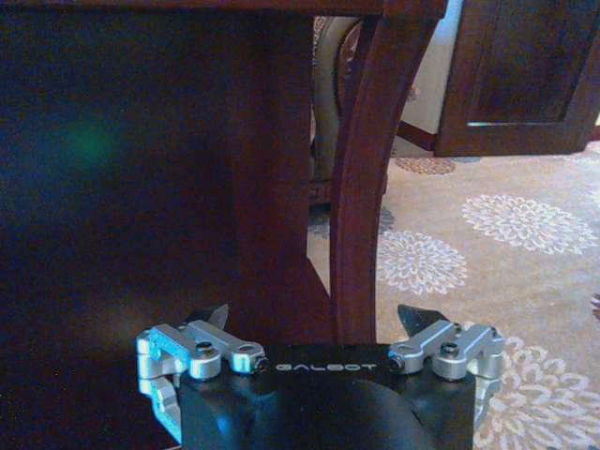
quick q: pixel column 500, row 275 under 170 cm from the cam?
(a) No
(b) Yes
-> b
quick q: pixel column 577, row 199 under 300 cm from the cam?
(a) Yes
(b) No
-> a
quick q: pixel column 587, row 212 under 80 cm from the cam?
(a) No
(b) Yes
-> a
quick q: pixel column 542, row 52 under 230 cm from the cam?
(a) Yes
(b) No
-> a
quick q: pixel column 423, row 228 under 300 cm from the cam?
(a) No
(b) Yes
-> b
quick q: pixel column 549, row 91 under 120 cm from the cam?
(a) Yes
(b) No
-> b
